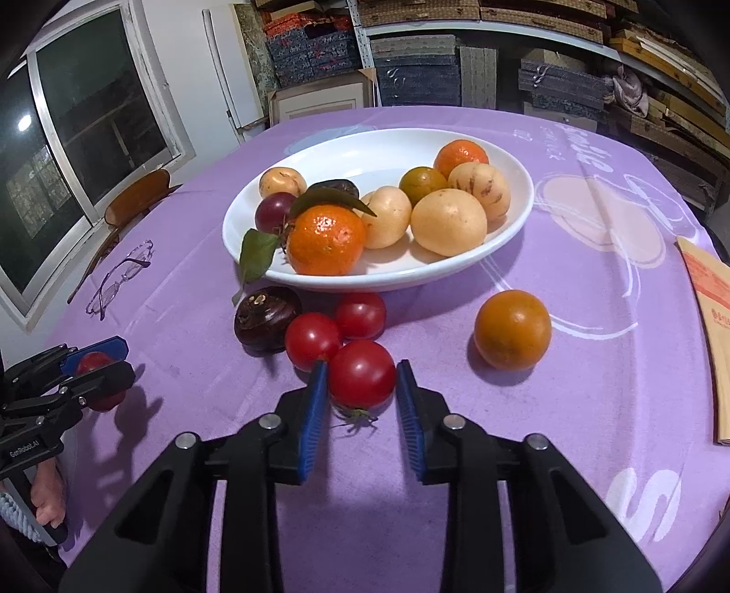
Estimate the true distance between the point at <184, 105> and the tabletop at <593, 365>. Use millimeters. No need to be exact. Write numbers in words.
One thousand six hundred twenty millimetres.
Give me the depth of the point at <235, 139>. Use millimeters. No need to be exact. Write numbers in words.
One thousand two hundred fifty-seven millimetres.
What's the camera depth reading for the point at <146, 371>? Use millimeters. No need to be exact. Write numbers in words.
One hundred sixty-nine millimetres.
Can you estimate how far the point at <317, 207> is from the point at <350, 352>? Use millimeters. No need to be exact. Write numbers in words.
Eighty millimetres.
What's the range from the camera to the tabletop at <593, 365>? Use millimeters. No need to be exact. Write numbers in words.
One hundred twelve millimetres.
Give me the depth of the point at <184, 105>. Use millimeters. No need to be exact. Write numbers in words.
Nine hundred seventeen millimetres.
